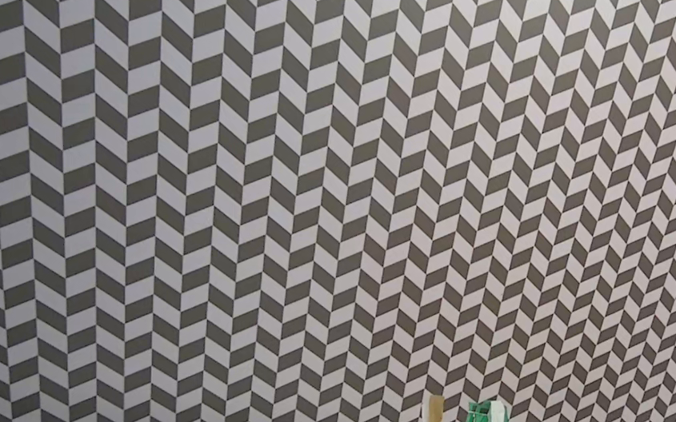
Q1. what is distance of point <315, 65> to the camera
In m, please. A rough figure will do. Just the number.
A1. 0.60

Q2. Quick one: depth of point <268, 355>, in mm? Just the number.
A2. 669

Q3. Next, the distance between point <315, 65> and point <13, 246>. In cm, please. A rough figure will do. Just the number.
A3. 34

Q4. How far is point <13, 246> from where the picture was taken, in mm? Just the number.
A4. 660

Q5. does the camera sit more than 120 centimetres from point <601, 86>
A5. No.

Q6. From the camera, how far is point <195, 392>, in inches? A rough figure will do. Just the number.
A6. 27

